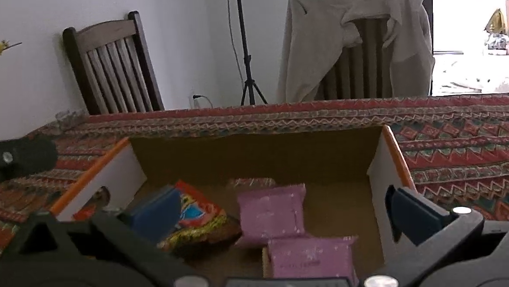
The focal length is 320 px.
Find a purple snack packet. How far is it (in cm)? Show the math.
Location: (273, 212)
Endpoints: (240, 220), (302, 212)
Apparent size = √((302 - 240)² + (220 - 212)²) = 63 px
True size ≈ 6.1 cm
Distance = focal length × true size / apparent size = 320 × 6.1 / 63 = 31.0 cm
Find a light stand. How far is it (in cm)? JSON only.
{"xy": [249, 86], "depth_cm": 181.7}
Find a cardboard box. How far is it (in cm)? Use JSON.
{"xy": [348, 169], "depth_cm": 37.5}
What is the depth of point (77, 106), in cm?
82.8
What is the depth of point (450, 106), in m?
0.549
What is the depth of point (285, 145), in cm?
37.2
